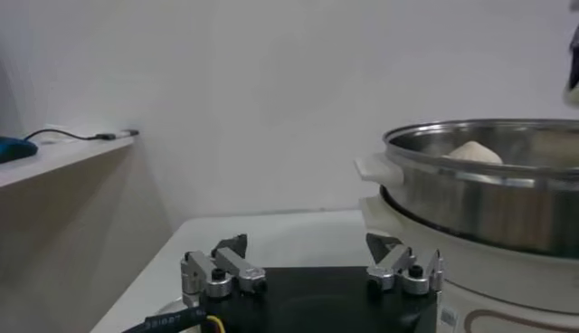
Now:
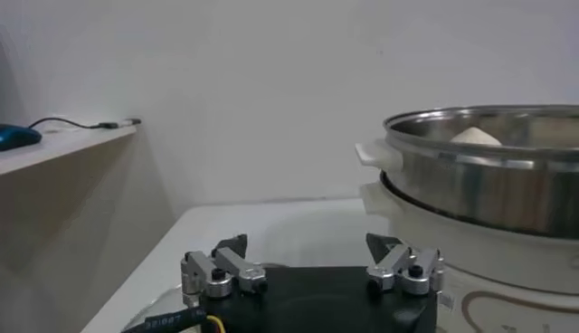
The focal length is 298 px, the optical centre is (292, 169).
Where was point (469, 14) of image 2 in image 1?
[465, 28]
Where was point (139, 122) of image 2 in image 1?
[137, 133]
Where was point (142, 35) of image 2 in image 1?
[141, 47]
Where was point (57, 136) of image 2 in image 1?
[54, 147]
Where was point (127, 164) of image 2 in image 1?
[124, 175]
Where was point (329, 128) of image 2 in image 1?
[328, 140]
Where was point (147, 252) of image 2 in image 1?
[143, 264]
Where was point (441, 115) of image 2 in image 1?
[439, 128]
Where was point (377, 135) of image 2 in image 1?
[377, 149]
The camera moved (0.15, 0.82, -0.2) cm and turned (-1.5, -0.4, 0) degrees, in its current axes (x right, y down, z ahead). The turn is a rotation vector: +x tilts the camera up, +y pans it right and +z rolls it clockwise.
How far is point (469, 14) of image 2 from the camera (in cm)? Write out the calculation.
Same point in image 1: (465, 28)
Lens distortion: small
With the camera's turn undone = (465, 28) rotated by (1.5, 0.4, 0) degrees = (470, 18)
Disparity in y = 18 - 14 = 4 px, too small to triangulate
Depth: about 57.6 cm
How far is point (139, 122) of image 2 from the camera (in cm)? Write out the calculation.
Same point in image 1: (137, 133)
Lens distortion: small
With the camera's turn undone = (137, 133) rotated by (1.5, 0.4, 0) degrees = (139, 125)
Disparity in y = 125 - 122 = 3 px, too small to triangulate
Depth: about 67.1 cm
